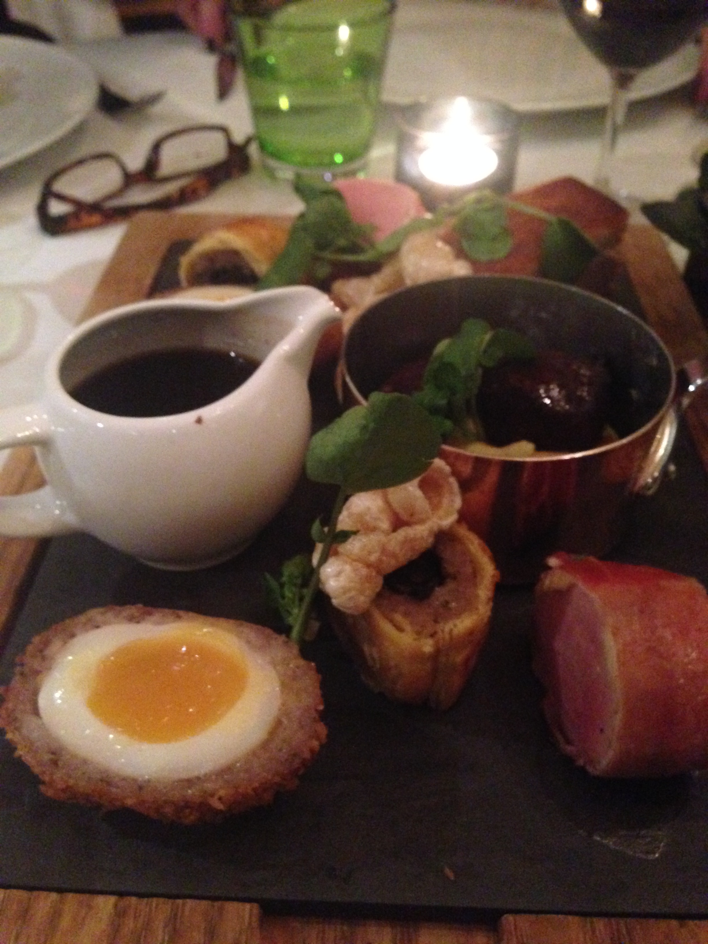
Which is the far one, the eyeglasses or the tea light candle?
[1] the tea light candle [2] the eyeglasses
2
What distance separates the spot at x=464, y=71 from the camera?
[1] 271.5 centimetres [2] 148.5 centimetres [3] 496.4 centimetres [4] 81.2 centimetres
4
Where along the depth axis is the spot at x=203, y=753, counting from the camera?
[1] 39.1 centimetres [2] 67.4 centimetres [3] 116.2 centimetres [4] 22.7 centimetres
1
